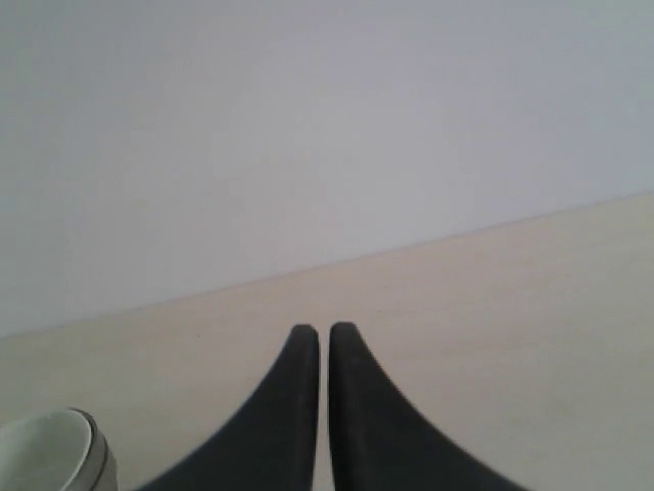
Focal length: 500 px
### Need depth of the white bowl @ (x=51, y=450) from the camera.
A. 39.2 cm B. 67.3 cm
A

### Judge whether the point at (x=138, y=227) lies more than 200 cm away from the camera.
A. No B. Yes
A

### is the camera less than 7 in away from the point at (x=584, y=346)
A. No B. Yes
A

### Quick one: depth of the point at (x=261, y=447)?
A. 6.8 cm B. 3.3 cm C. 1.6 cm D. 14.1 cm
A

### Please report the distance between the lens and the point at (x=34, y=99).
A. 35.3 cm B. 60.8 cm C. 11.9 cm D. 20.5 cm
B

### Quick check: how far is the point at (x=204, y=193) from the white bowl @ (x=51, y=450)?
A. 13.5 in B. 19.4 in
A

